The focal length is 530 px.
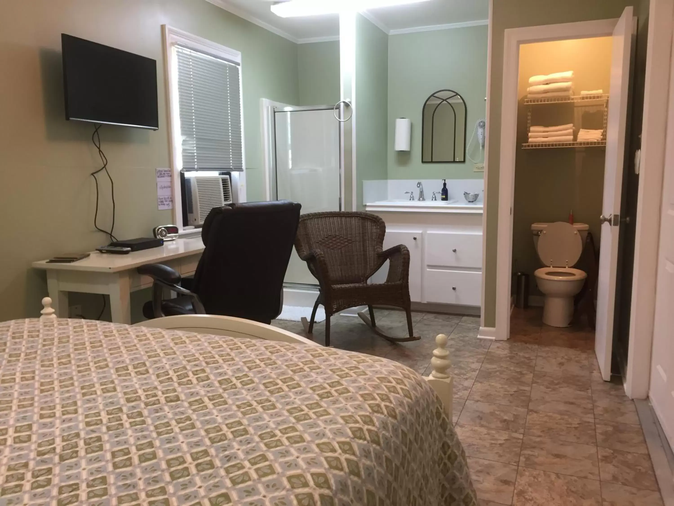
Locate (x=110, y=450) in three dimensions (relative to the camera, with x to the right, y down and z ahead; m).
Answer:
(-0.35, 0.30, 0.82)

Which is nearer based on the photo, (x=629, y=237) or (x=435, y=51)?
(x=629, y=237)

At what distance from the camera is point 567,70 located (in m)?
4.20

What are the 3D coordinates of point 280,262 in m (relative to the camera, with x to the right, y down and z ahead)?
(-0.27, 0.05, 2.60)

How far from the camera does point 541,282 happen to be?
387cm

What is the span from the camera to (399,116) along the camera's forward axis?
4953 mm

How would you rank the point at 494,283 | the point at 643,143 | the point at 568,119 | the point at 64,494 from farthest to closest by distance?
the point at 568,119 → the point at 494,283 → the point at 643,143 → the point at 64,494

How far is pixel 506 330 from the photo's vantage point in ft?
11.7

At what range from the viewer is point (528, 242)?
450 cm

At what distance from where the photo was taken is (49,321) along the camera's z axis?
1522mm

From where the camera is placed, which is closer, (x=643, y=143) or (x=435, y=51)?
(x=643, y=143)

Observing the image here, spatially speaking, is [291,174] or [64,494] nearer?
[64,494]

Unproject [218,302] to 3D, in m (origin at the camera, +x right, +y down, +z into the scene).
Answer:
(-0.54, 0.23, 2.45)

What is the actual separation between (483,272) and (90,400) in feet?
9.60

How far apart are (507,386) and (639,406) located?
1.95ft

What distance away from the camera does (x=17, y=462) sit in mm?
784

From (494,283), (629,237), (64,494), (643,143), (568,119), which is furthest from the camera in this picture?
(568,119)

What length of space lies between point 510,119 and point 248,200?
6.86ft

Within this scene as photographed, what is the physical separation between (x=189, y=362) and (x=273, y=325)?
2712 millimetres

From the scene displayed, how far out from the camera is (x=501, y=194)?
3400mm

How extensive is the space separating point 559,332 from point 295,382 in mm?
3140

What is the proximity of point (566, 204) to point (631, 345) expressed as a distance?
202 centimetres

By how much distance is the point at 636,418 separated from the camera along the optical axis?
7.82 ft
